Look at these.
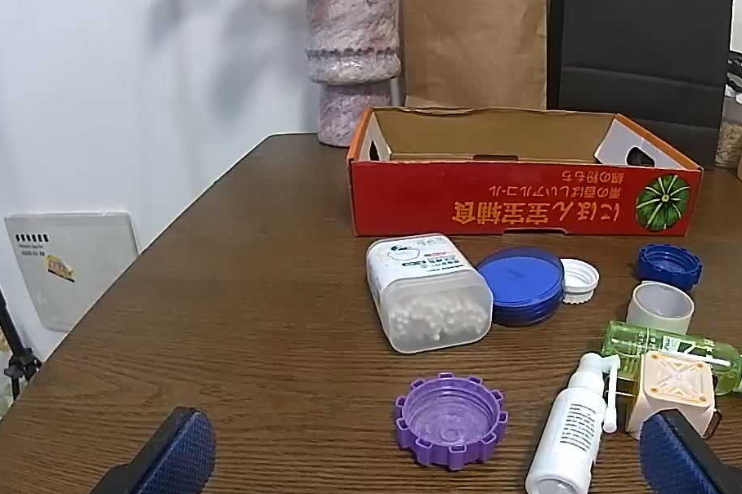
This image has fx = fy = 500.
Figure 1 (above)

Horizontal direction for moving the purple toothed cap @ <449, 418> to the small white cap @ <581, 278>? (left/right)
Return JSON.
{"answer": "right"}
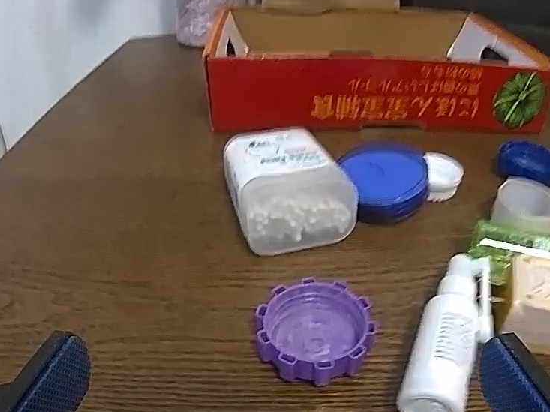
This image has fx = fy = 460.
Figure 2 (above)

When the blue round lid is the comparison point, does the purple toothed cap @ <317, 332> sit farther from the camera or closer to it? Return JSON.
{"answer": "closer"}
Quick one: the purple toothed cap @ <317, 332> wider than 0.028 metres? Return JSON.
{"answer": true}
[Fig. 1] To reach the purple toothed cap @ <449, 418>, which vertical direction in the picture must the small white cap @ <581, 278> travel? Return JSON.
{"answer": "down"}
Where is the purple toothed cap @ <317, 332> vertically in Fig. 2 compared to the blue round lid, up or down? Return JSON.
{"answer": "down"}
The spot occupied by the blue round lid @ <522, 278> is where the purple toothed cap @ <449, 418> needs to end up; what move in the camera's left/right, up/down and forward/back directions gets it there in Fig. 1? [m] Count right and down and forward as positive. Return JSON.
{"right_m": 0.052, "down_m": -0.066, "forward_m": 0.093}
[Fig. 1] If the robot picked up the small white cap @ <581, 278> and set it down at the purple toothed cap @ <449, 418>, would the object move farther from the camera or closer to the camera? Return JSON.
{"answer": "closer"}
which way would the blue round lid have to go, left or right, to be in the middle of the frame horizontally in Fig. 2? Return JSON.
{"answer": "left"}
